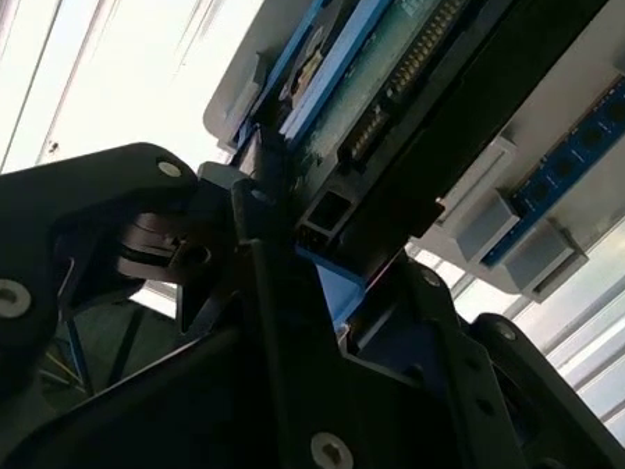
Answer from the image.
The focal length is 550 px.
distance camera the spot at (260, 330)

about 82 millimeters

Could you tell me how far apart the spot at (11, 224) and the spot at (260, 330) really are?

about 40 millimeters

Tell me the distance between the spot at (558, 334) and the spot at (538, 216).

about 124 millimeters

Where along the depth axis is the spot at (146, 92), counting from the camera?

about 265 millimeters

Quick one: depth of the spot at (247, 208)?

about 110 millimeters

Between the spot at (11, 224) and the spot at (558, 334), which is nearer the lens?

the spot at (11, 224)

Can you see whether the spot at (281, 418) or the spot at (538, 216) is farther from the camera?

the spot at (538, 216)

